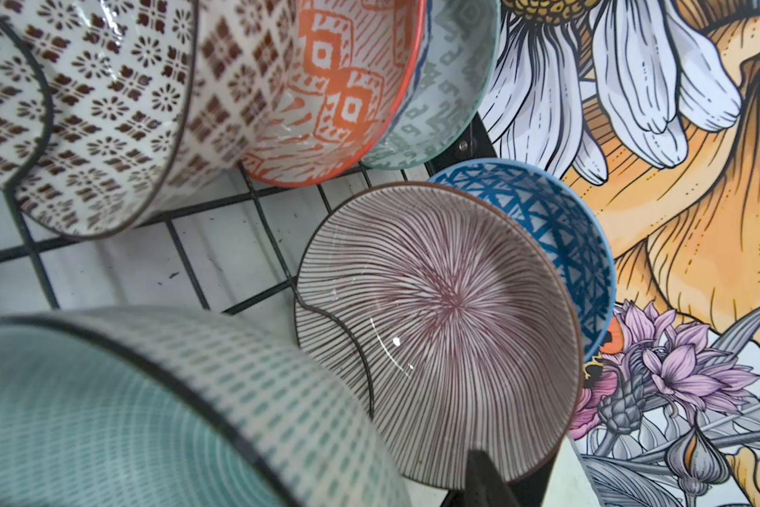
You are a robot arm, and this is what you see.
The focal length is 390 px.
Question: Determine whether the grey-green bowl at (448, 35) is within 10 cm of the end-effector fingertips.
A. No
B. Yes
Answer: A.

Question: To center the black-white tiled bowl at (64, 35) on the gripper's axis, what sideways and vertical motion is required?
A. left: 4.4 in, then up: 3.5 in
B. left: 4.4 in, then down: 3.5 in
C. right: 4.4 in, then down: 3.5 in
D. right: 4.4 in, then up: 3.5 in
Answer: A.

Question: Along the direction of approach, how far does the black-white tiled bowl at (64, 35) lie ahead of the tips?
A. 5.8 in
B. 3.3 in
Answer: B.

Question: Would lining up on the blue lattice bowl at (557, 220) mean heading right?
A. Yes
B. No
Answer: A.

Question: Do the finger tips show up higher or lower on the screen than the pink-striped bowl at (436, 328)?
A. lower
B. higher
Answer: A.

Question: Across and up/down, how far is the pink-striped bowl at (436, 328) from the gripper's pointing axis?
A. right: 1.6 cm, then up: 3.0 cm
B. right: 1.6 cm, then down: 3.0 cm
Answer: B.

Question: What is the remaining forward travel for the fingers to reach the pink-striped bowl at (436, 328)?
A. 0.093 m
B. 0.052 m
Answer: A.

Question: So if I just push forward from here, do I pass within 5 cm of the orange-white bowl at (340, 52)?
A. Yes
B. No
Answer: B.

